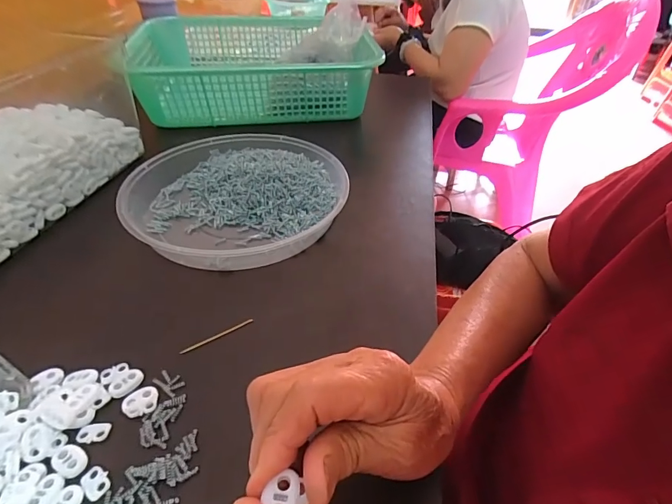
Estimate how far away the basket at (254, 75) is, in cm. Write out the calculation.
Edge pixels: (123, 60), (383, 60)
True span ≈ 44.0 cm
Apparent span = 383 - 123 = 260 px
Focal length ≈ 400 px
Depth = focal length × true span / apparent span = 400 × 44.0 / 260 = 67.7 cm
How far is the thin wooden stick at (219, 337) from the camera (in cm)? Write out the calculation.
Edge pixels: (180, 354), (253, 320)
True span ≈ 6.7 cm
Apparent span = √((253 - 180)² + (354 - 320)²) = 81 px
Depth = focal length × true span / apparent span = 400 × 6.7 / 81 = 33.1 cm
